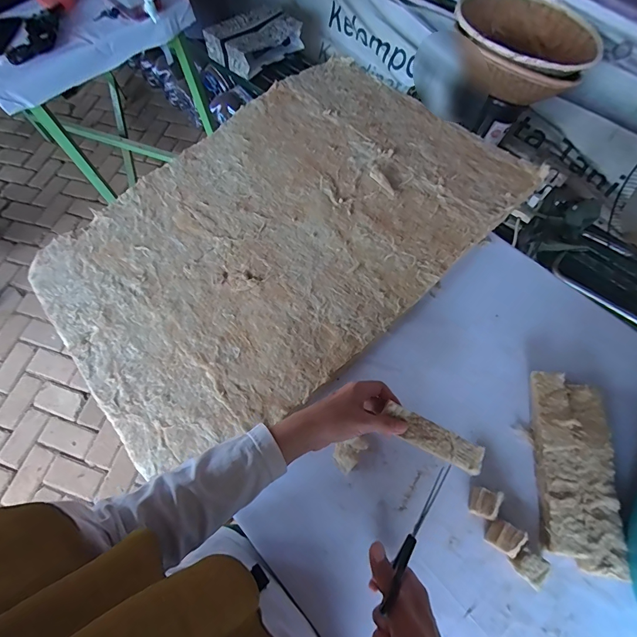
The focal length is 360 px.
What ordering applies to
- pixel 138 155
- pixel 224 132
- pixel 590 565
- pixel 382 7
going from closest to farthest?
pixel 590 565, pixel 224 132, pixel 382 7, pixel 138 155

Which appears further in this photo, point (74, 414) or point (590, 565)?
point (74, 414)

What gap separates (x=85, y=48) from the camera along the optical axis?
1.003 meters

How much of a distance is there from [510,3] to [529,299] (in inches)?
46.34

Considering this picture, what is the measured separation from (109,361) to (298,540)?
14.66 inches

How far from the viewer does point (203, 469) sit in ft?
1.135

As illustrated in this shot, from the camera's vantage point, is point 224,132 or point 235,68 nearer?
point 224,132

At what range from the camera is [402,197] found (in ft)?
2.042

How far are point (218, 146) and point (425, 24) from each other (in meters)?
1.260

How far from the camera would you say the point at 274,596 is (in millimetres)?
402

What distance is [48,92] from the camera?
920mm

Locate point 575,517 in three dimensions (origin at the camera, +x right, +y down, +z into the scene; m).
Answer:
(0.305, 0.236, 0.423)

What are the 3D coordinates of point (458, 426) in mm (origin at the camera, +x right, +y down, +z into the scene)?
(198, 152, 501)

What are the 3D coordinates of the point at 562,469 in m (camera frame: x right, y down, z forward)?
(0.303, 0.188, 0.442)

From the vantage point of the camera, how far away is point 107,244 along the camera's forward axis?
62.0cm

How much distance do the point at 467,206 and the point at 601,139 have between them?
964mm

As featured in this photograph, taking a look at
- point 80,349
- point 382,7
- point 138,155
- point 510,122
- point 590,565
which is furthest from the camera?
point 138,155

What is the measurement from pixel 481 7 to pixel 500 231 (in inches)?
28.88

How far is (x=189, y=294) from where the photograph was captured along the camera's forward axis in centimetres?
57.0

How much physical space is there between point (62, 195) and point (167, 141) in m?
0.700

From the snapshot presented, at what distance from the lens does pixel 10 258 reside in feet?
5.028

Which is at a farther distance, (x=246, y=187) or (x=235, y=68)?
(x=235, y=68)

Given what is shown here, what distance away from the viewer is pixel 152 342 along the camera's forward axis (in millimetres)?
544
